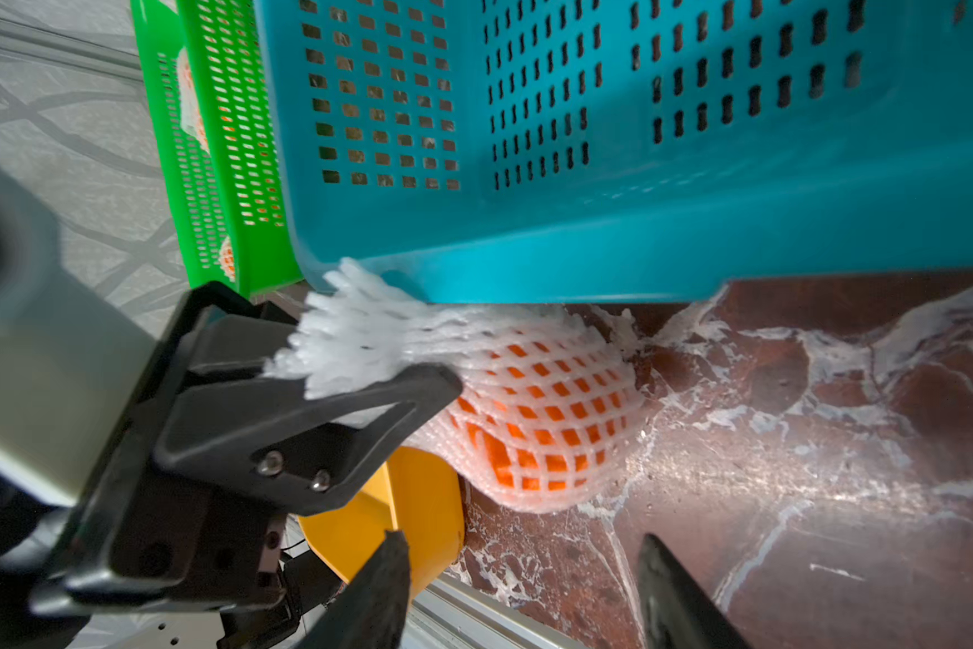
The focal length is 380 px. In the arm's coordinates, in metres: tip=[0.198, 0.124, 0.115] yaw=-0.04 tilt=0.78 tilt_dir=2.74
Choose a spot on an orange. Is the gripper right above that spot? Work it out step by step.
Orange: at (545, 425)
Going straight down, the gripper lands at: (683, 411)
Error right in the image ≈ -0.019 m
Error up in the image ≈ 0.014 m, ignoring height (the point only appears below the landing spot because of the viewpoint)
Image right, in the arm's axes = (cos(yaw), sin(yaw)) = (cos(-0.04), sin(-0.04)) = (0.999, -0.040)
Image up, in the arm's axes = (-sin(yaw), cos(yaw)) = (0.040, 0.999)
Move = error right × image right + error up × image up = -0.019 × (0.999, -0.040) + 0.014 × (0.040, 0.999) = (-0.018, 0.015) m
New position = tip + move = (0.198, 0.124) + (-0.018, 0.015) = (0.180, 0.139) m
Length of the move = √((-0.018)² + 0.015²) = 0.023 m
Lined up (within 0.02 m)? 0.023 ≥ 0.02, so no
